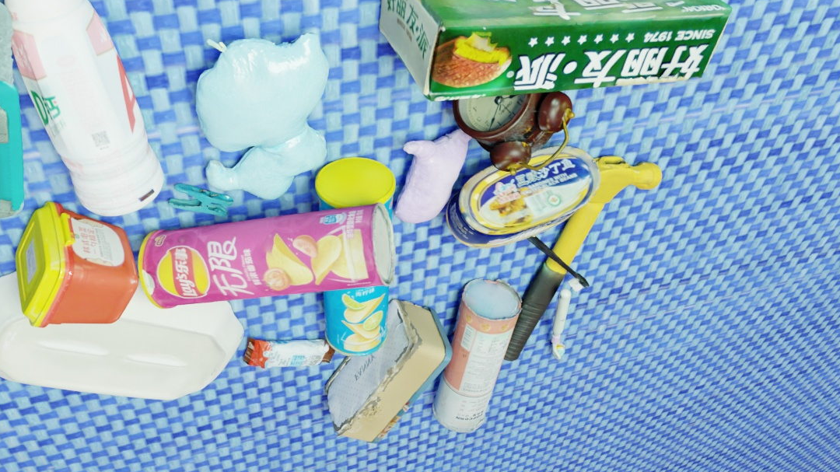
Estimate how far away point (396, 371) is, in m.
0.79
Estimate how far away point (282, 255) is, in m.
0.57
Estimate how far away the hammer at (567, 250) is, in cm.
83.1
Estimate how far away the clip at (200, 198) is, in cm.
63.2
